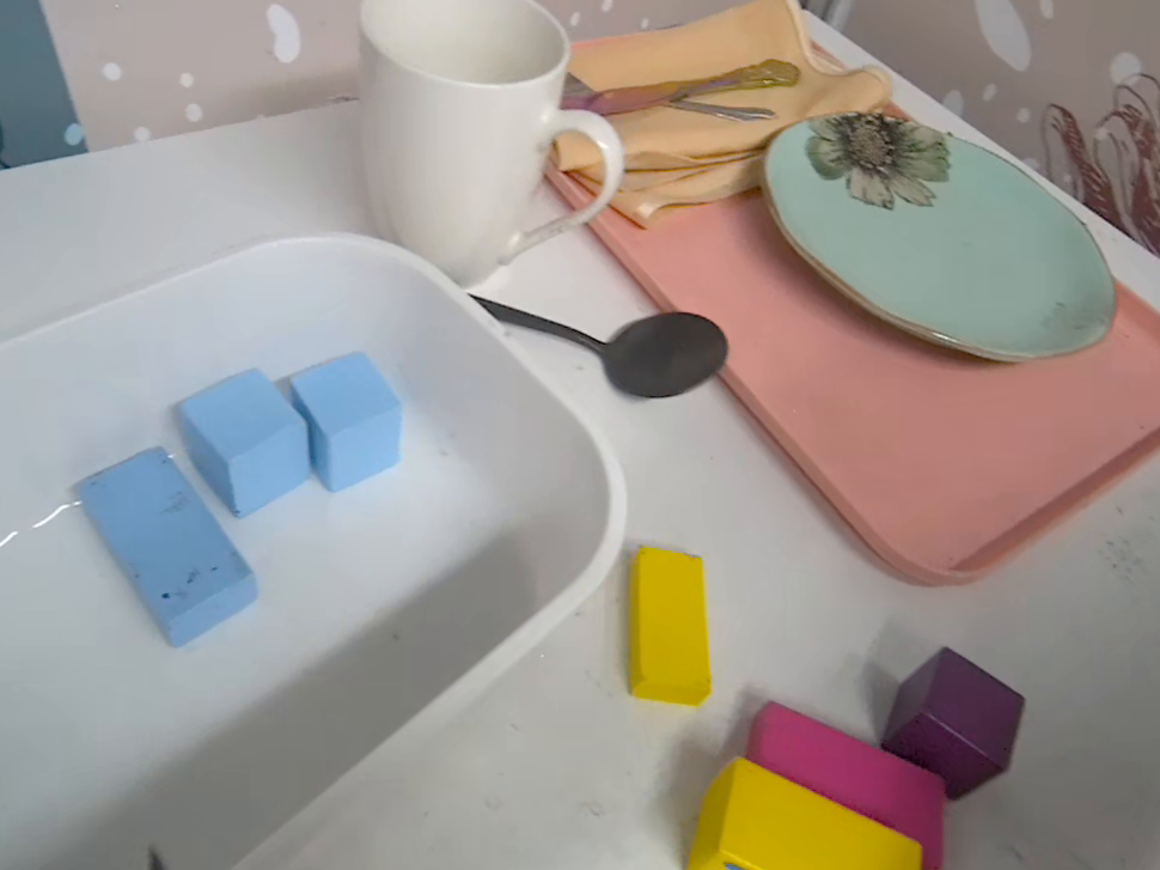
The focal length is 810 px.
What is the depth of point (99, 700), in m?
0.239
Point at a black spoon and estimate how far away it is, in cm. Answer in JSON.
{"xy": [664, 356], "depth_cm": 34.9}
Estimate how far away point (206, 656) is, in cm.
25.3
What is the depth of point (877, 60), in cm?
61.4
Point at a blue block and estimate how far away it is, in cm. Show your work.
Pixel: (153, 521)
Edge pixels: (116, 464), (220, 621)
Size in the image = √((220 − 116)² + (621 − 464)²) = 188 px
Actual size ≈ 6.3 cm
Distance from the camera = focal length × actual size ÷ size in the image = 810 × 6.3 ÷ 188 = 27.1 cm
